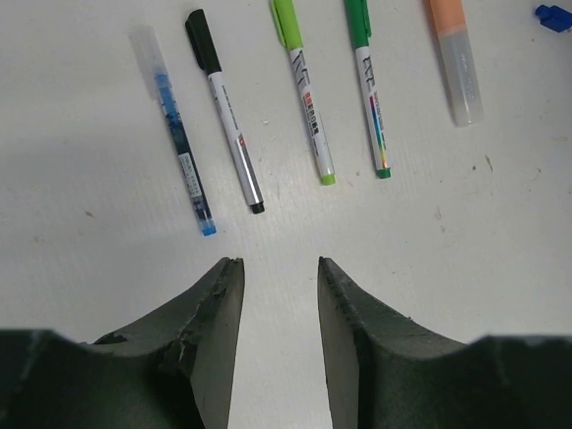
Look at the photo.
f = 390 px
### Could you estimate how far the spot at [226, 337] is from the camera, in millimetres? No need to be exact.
110mm

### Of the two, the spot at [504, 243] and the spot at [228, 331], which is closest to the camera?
The spot at [228, 331]

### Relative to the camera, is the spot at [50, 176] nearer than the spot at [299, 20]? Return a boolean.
True

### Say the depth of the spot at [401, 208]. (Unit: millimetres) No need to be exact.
314mm

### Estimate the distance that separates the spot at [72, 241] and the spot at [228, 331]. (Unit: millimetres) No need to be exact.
182mm

